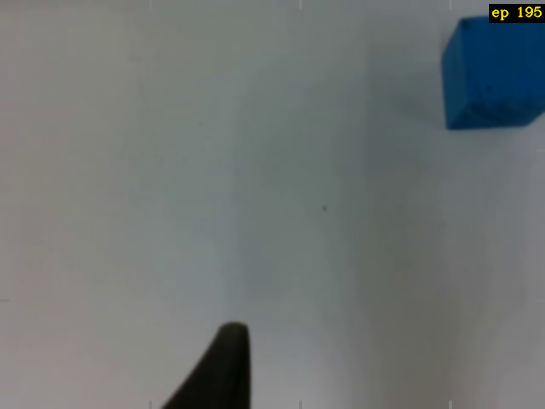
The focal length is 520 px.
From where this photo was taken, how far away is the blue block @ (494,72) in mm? 281 millimetres
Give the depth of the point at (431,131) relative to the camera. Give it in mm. 330 millimetres
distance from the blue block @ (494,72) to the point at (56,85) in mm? 283 millimetres
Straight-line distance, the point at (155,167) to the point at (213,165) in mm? 39 millimetres
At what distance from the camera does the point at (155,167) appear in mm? 347 millimetres
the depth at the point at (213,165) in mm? 343 millimetres
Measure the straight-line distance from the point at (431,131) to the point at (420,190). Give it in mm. 39 millimetres
